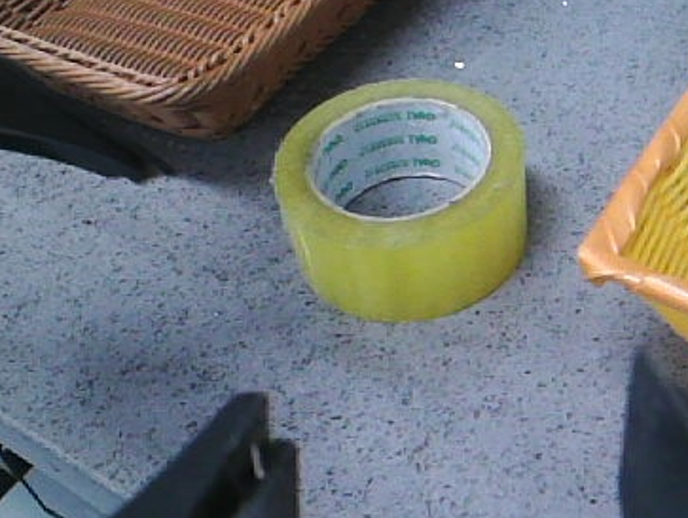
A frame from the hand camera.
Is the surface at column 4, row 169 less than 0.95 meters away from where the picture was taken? yes
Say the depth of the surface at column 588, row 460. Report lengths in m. The camera is 0.344 meters from the surface at column 588, row 460.
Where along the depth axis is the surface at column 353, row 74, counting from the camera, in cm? About 52.9 centimeters.
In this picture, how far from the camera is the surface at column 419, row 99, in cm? About 43.1 centimeters from the camera.
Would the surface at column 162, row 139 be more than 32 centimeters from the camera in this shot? yes
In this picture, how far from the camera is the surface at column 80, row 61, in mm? Looks like 464 millimeters.
